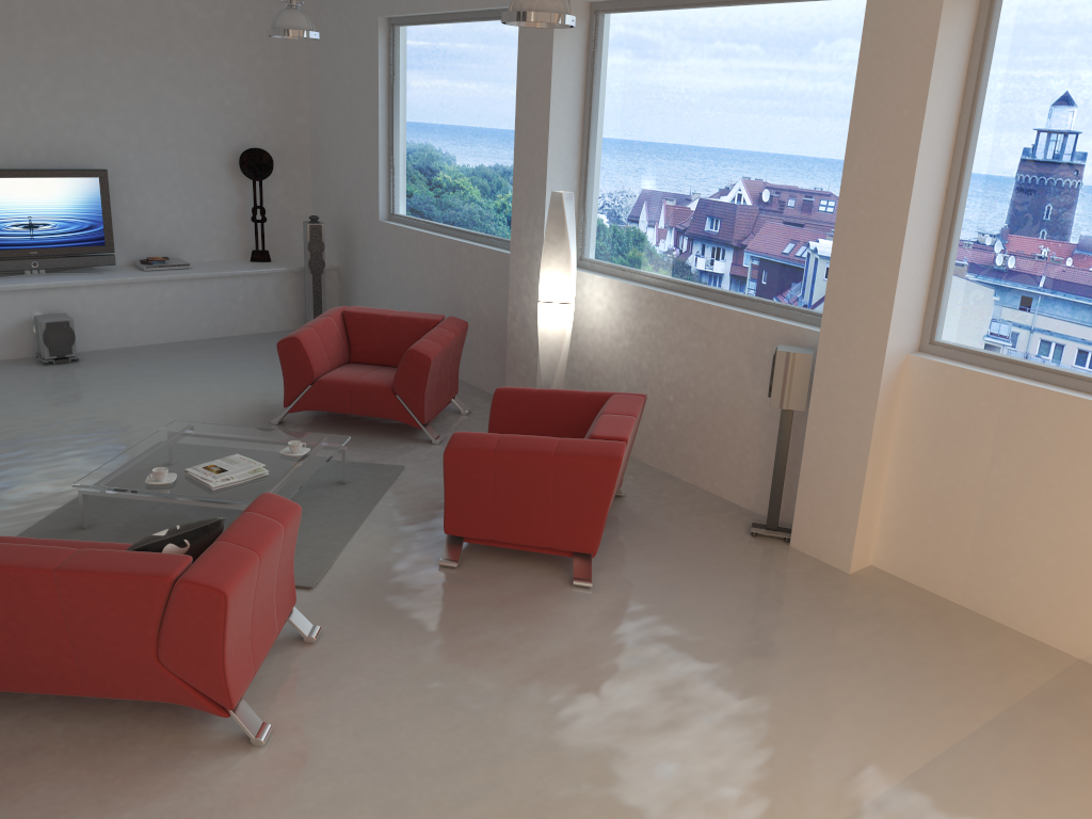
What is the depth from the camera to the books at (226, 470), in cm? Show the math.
Opposite edges: (185, 470), (268, 474)
True size across the line of sight ~ 46.0 cm
Apparent size = sqrt((268 - 185)**2 + (474 - 470)**2) = 83 px
Focal length ~ 950 px
Distance = focal length * true size / apparent size = 950 * 46.0 / 83 = 526.5 cm
